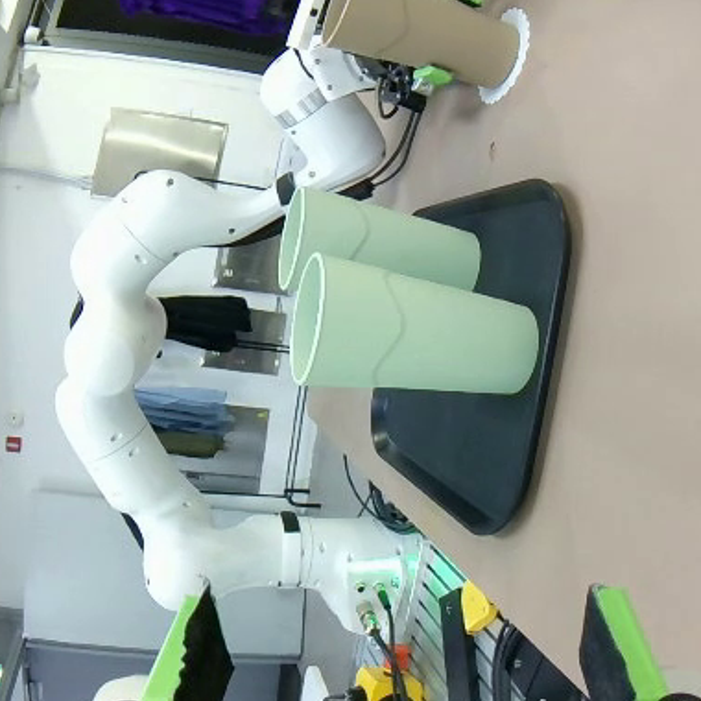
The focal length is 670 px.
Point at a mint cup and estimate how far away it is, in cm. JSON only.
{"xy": [334, 225], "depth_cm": 49.0}
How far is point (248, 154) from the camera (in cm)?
403.9
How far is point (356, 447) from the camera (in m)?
0.815
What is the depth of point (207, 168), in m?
3.982
